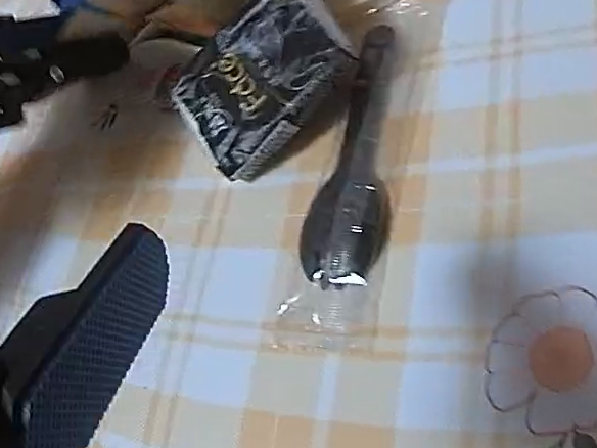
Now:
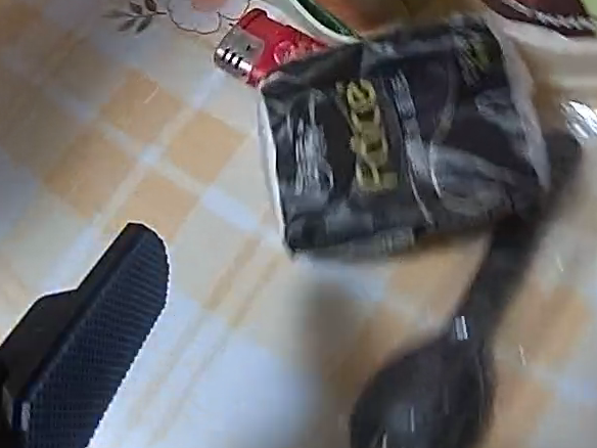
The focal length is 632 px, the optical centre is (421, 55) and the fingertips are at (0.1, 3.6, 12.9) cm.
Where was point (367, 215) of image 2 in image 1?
[259, 128]
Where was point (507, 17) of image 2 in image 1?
out of view
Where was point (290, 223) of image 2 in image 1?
[219, 158]
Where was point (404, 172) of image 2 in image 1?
[267, 89]
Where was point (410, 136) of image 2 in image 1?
[264, 68]
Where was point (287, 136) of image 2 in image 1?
[197, 109]
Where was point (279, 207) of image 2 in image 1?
[211, 153]
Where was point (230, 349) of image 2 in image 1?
[216, 259]
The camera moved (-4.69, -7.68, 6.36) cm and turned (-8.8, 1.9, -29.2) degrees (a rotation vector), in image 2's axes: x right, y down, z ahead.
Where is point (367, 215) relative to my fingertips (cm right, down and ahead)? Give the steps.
Match in image 1: (259, 128)
Lens distortion: small
With the camera's turn undone = (259, 128) rotated by (8.8, -1.9, 29.2) degrees = (246, -60)
Parallax in y = -60 − 215 = -275 px
Pixels from centre = -60 − 55 = -115 px
Depth = (focal length × move down − pixels from centre × move ahead) ÷ parallax = (632 × (-7.68) − (-115) × 6.36) ÷ (-275) = (-4853.76 − (-731.4)) ÷ (-275) = -4122.36 ÷ (-275) = 15.0 cm
Right of the camera = (x − centre x) × depth ÷ focal length = (367 − 421) × 15.0 ÷ 632 = -1.3 cm
Down from the camera = (y − centre y) × depth ÷ focal length = (215 − 55) × 15.0 ÷ 632 = 3.8 cm
From the fingertips = (right, down, depth) − fingertips = (-1.3, 3.8, 15.0) − (0.1, 3.6, 12.9) = (-1.4, 0.2, 2.1) cm
Between the fingers? no
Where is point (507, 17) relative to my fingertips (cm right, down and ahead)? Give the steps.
Match in image 1: out of view, so can't triangulate
Estimated depth ≈ 18.0 cm
Right of the camera = (x − centre x) × depth ÷ focal length = (507 − 421) × 18.0 ÷ 632 = 2.4 cm
Down from the camera = (y − centre y) × depth ÷ focal length = (17 − 55) × 18.0 ÷ 632 = -1.1 cm
From the fingertips = (right, down, depth) − fingertips = (2.4, -1.1, 18.0) − (0.1, 3.6, 12.9) = (2.3, -4.7, 5.1) cm
Between the fingers? no
